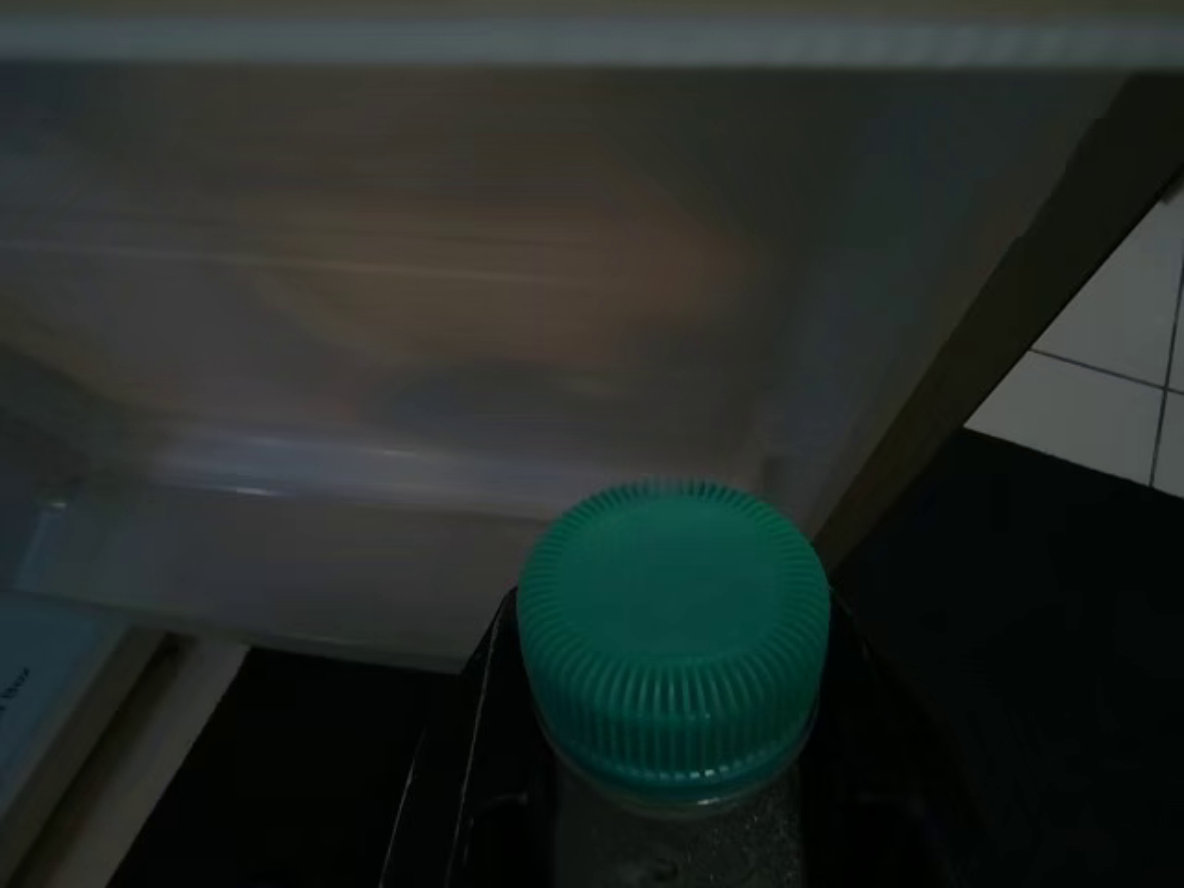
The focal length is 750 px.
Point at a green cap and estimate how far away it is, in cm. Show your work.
Pixel: (676, 600)
Edges: (673, 481), (673, 800)
Size in the image = 800 - 481 = 319 px
Physical size ~ 3.3 cm
Distance from the camera = focal length * physical size / size in the image = 750 * 3.3 / 319 = 7.8 cm
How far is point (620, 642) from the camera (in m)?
0.067
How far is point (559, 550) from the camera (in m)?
0.077
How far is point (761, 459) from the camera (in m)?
0.242
